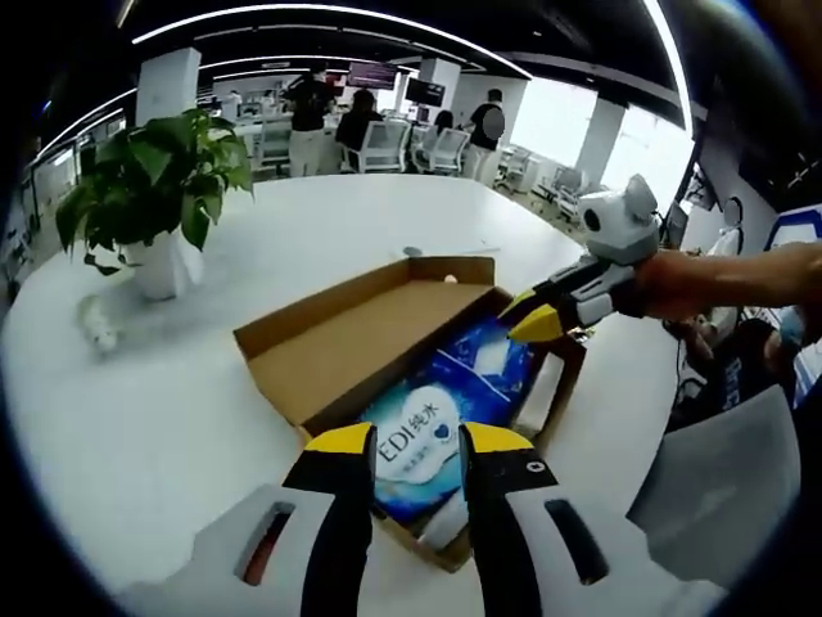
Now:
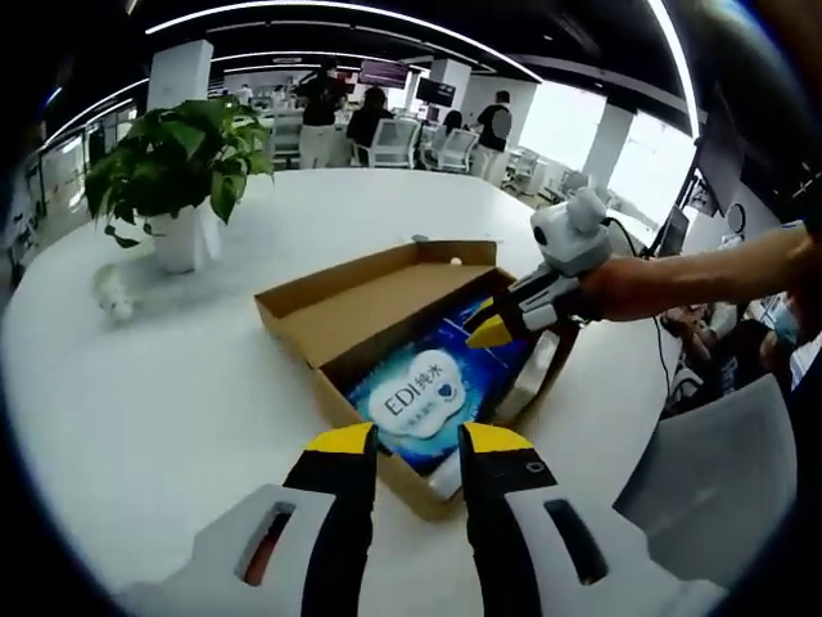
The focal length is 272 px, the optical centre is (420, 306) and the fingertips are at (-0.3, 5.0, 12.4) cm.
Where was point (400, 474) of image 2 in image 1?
[393, 526]
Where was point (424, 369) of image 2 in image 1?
[418, 409]
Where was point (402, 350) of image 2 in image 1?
[395, 388]
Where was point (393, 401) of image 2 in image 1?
[386, 447]
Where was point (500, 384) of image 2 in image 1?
[502, 419]
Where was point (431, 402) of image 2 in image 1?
[427, 446]
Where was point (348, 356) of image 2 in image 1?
[332, 405]
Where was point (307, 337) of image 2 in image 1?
[288, 382]
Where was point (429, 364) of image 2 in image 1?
[424, 403]
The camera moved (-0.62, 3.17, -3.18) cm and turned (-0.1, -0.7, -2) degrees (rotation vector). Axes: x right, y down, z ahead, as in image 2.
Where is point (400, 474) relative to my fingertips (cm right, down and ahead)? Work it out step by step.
Same point in image 1: (393, 526)
Lens distortion: too large to triangulate
Depth by eye ≈ 17.7 cm
Right of the camera ≈ -1.6 cm
Down from the camera ≈ 12.8 cm
Offset = (right, down, depth) - fingertips = (-1.6, 12.8, 17.7) - (-0.3, 5.0, 12.4) = (-1.3, 7.8, 5.3) cm
Is that point where the fingertips would close? no
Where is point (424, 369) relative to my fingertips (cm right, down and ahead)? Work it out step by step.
Same point in image 1: (418, 409)
Lens distortion: too large to triangulate
Depth by eye ≈ 28.6 cm
Right of the camera ≈ 0.4 cm
Down from the camera ≈ 6.8 cm
Offset = (right, down, depth) - fingertips = (0.4, 6.8, 28.6) - (-0.3, 5.0, 12.4) = (0.7, 1.8, 16.2) cm
Is that point where the fingertips would close? no
